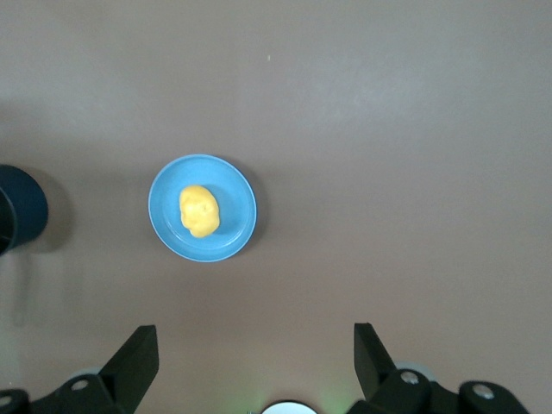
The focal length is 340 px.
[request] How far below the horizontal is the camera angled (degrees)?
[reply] 76 deg
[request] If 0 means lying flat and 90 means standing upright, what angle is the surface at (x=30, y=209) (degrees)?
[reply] 84 deg
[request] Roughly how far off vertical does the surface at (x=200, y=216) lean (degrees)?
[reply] 80 deg
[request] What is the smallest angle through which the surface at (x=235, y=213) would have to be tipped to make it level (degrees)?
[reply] 5 deg
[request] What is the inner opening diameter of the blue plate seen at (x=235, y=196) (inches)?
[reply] 7.2 inches
